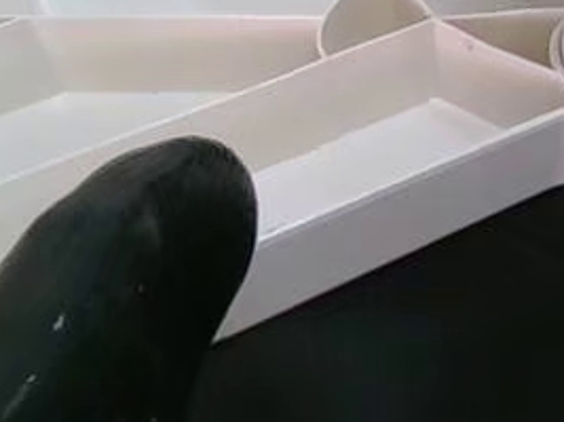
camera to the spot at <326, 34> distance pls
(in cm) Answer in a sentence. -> Measured from the camera, the spot at <326, 34> is 23.5 centimetres away.
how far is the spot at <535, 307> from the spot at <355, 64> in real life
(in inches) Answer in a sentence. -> The distance separating the spot at <355, 64> and the spot at <535, 307> is roughly 3.1 inches.
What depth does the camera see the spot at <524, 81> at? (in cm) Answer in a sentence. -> The spot at <524, 81> appears at a camera distance of 21.4 centimetres.
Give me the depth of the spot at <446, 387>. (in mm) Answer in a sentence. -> In this image, the depth of the spot at <446, 387> is roughly 197 millimetres.
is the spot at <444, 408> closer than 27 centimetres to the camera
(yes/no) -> Yes
